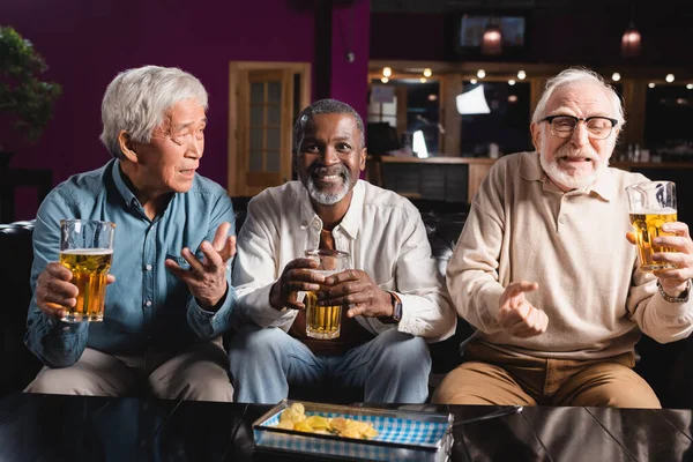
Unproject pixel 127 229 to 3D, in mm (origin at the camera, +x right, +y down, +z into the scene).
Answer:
(-618, -5, 2033)

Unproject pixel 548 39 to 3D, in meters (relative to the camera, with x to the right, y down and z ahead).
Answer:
(2.87, -2.72, 10.27)

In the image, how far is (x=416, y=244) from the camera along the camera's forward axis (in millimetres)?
2213

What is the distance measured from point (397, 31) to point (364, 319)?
880 centimetres

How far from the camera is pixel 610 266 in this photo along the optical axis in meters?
2.07

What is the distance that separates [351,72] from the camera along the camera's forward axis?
7906mm

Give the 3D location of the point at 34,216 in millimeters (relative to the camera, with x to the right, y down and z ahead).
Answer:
(-3553, -164, 8195)

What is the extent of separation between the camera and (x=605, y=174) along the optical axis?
84.5 inches

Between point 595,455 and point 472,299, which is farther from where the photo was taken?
point 472,299

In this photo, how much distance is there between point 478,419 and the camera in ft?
4.83

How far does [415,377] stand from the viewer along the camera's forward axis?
1.96 m

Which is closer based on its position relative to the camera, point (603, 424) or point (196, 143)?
point (603, 424)

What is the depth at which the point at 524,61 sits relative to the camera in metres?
10.1

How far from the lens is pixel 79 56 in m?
8.24

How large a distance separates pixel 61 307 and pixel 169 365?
46 centimetres

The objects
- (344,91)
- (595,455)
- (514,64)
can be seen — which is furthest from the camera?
(514,64)

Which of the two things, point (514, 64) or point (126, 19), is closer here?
point (126, 19)

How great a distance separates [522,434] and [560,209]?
884mm

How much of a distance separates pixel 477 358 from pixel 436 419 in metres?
0.85

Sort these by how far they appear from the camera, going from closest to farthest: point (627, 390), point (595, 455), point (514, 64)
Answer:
point (595, 455) → point (627, 390) → point (514, 64)

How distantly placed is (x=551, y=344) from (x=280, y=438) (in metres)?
1.07

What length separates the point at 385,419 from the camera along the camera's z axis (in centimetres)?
136

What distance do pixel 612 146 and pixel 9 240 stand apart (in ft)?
6.00
